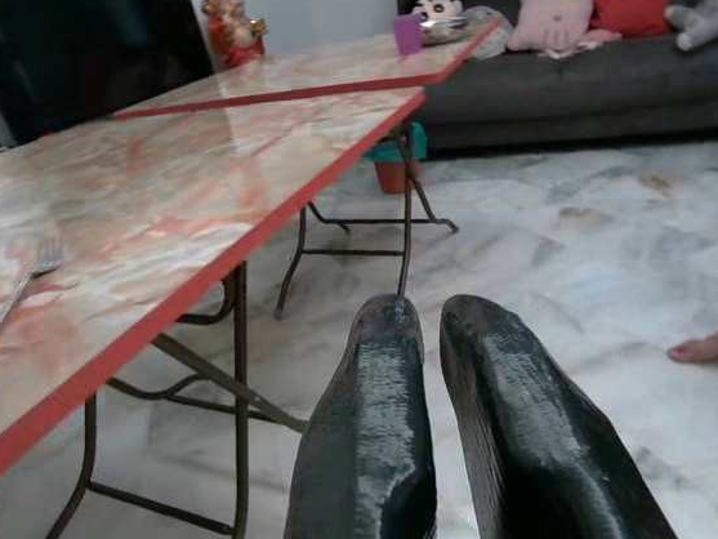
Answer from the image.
The camera sees the point at 23,165 at a depth of 911 millimeters.
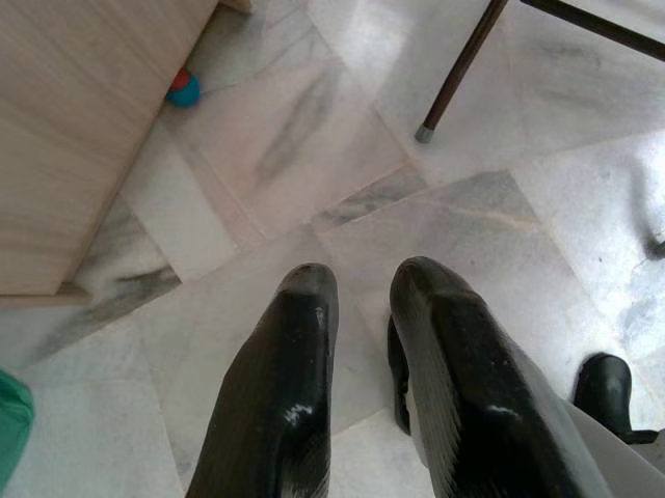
The camera sees the point at 330,95 at a depth of 733 millimeters.
